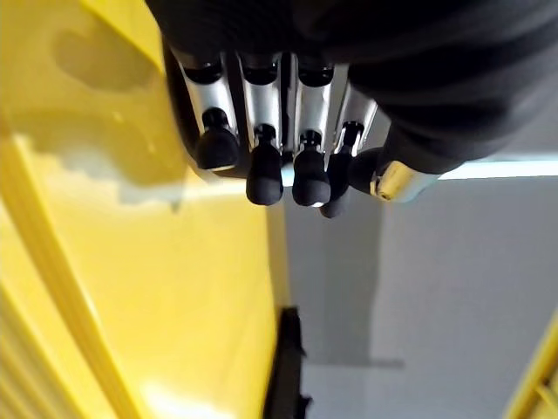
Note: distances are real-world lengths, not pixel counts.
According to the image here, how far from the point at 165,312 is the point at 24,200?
79mm

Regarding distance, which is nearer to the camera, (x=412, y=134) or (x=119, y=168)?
(x=412, y=134)

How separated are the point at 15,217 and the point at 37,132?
0.080 ft

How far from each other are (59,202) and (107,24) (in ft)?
0.222

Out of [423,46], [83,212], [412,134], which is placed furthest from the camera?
[83,212]

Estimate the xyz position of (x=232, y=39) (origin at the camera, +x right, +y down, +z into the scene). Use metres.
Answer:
(-0.013, -0.048, 0.070)

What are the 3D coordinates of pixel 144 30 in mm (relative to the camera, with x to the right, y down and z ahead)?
(-60, -82, 116)

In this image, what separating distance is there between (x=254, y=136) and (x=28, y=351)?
10.6 cm

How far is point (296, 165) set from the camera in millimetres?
125

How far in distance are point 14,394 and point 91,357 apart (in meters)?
0.021

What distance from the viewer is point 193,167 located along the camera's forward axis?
0.148m

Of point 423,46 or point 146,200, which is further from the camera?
point 146,200

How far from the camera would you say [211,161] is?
4.80 inches

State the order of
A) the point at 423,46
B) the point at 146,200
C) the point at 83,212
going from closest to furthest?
the point at 423,46 < the point at 83,212 < the point at 146,200

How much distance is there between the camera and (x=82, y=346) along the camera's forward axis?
0.087 m

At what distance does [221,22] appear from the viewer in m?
0.067

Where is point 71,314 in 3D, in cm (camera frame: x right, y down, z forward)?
(-6.6, 2.8, 8.4)

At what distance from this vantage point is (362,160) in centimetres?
11.6

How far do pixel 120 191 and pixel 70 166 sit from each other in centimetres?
2.1

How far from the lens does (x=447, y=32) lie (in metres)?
0.042

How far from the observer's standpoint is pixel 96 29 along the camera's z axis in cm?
9.2

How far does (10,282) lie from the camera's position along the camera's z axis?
0.068 metres

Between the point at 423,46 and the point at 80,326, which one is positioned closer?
the point at 423,46
